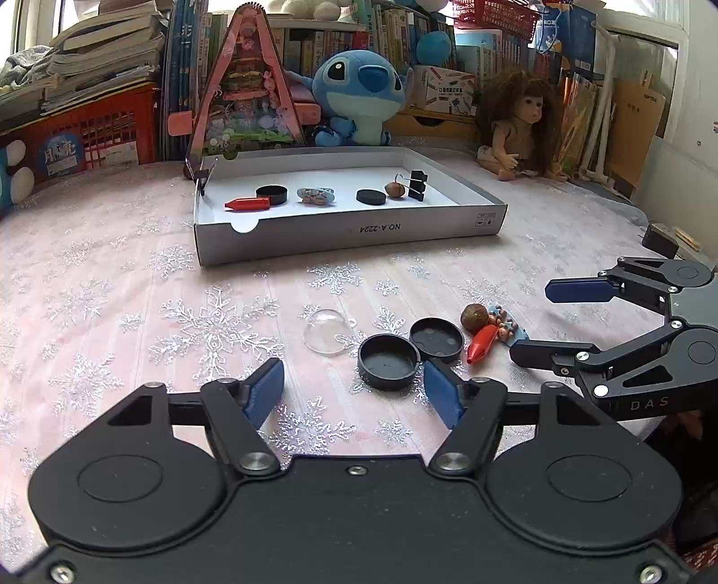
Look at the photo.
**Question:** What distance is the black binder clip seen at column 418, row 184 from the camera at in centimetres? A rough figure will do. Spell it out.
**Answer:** Thirty-eight centimetres.

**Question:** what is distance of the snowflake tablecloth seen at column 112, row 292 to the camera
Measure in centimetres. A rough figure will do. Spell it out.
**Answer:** Twenty centimetres.

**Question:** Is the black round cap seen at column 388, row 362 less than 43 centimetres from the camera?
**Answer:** Yes.

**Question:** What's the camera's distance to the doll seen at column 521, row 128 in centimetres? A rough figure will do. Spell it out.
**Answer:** Fifty-six centimetres.

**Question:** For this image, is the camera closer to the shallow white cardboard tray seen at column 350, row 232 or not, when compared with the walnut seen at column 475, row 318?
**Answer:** No.

